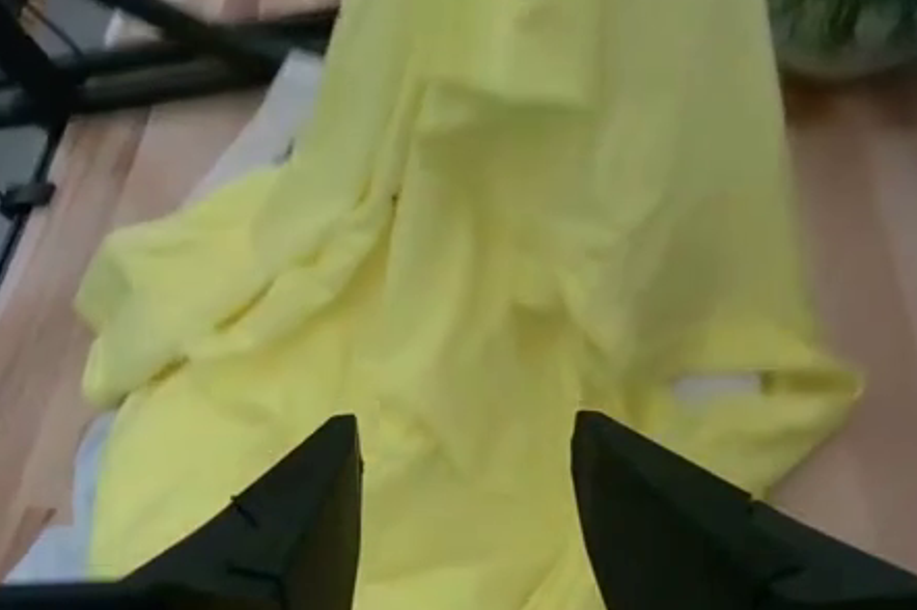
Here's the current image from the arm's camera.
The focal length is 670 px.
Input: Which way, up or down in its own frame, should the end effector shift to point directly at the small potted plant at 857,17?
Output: up
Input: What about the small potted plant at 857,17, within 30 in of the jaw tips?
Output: yes
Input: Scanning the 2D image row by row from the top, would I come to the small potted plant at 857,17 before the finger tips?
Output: yes
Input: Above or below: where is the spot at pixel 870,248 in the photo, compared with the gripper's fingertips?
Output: above
